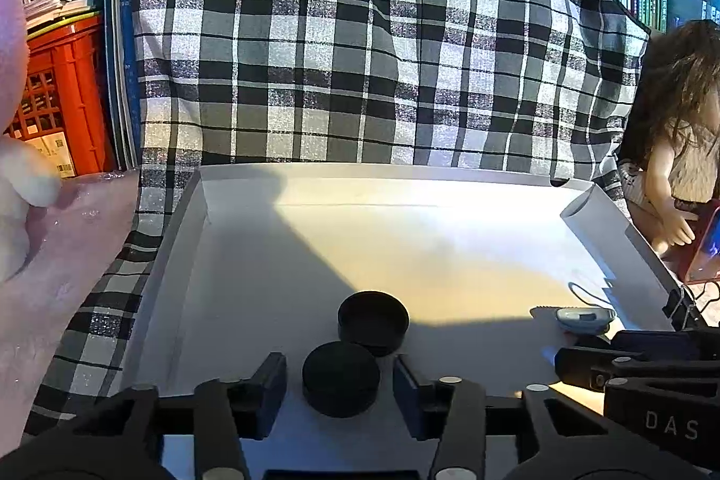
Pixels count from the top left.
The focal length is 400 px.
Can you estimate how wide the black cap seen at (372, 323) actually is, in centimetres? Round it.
3 cm

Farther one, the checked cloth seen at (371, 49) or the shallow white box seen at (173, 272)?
the checked cloth

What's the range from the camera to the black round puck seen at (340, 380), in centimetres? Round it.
16 cm

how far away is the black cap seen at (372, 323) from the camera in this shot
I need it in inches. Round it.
7 in

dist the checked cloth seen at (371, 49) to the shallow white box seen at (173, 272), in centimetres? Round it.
18 cm

